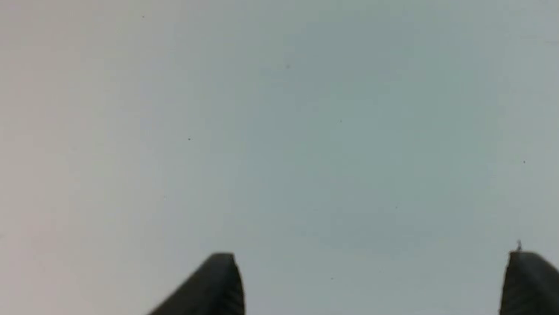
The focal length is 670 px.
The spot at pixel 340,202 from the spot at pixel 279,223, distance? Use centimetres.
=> 2.9 cm
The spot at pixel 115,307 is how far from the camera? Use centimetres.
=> 28.0 cm
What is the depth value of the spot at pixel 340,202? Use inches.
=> 12.0 in
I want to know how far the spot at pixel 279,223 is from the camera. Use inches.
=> 11.9 in
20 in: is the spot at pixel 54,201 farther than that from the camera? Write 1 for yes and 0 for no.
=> 0
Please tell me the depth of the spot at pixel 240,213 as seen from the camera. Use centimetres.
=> 30.9 cm
